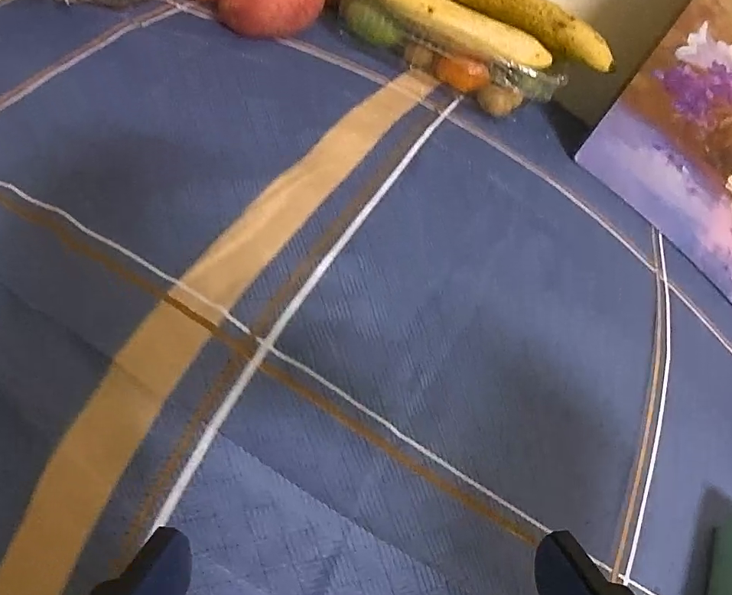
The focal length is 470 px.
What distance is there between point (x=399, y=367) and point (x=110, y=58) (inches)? 10.9 in.
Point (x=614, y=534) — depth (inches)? 7.1 in.
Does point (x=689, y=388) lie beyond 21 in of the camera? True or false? False.
